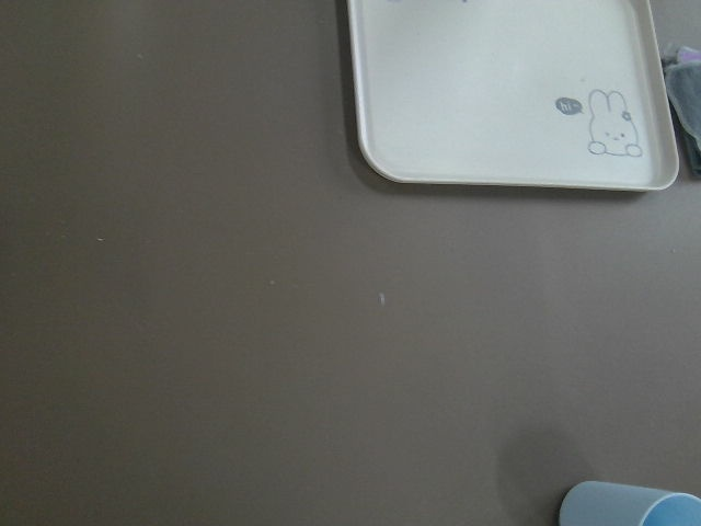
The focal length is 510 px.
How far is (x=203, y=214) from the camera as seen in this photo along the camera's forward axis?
0.367 metres

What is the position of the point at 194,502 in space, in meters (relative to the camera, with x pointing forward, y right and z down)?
(0.332, -0.102, 0.154)

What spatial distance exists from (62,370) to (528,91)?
17.06 inches

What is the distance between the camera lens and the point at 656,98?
500 millimetres

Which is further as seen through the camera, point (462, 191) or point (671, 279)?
point (671, 279)

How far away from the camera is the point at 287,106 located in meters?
0.398

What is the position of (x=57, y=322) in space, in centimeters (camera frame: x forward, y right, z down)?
(33.0, -19.0, 3.7)

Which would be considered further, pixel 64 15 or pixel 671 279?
pixel 671 279

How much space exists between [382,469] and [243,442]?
102 millimetres

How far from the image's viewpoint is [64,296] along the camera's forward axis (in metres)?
0.333

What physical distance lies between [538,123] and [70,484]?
1.492 feet

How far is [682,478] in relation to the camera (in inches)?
17.06

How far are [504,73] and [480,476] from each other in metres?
0.341

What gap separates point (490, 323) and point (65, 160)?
33.6 centimetres

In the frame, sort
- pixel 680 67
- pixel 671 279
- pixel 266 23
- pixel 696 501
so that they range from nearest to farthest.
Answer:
pixel 696 501
pixel 266 23
pixel 671 279
pixel 680 67

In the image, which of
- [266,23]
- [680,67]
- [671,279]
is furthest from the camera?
[680,67]

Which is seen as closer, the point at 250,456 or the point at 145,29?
the point at 250,456

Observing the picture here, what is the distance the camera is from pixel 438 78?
1.437 feet

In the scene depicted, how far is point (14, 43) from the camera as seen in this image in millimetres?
354

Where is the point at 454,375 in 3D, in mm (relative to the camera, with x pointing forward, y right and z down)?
(395, 80, 85)

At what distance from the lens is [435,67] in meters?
0.439

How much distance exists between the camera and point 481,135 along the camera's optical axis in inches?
17.26

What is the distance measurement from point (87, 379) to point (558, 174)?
1.329 feet
